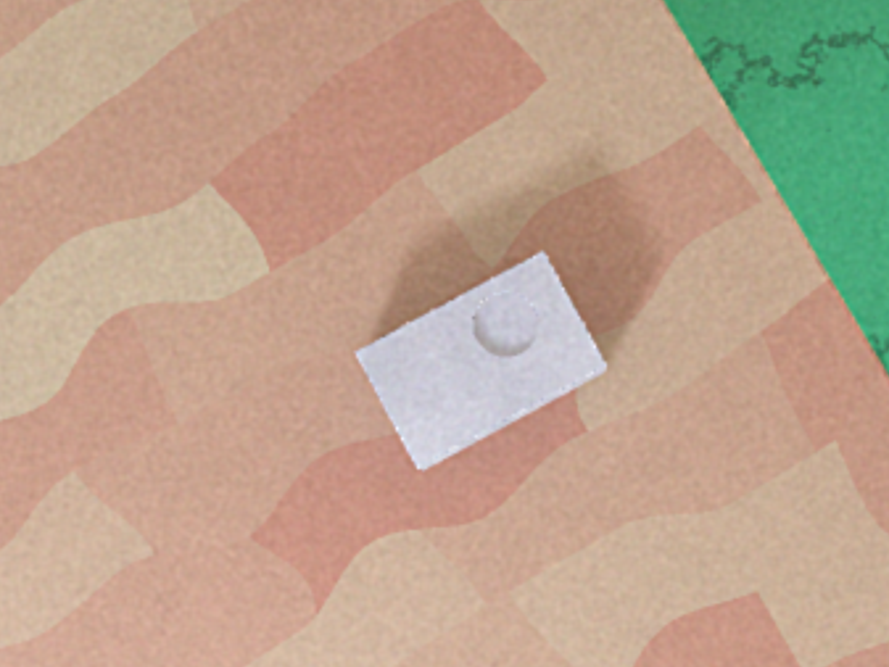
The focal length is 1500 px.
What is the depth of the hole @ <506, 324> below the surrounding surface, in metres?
0.003
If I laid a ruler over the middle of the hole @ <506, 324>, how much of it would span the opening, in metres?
0.028
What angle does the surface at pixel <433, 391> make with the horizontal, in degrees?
0
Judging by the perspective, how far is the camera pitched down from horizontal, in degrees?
82
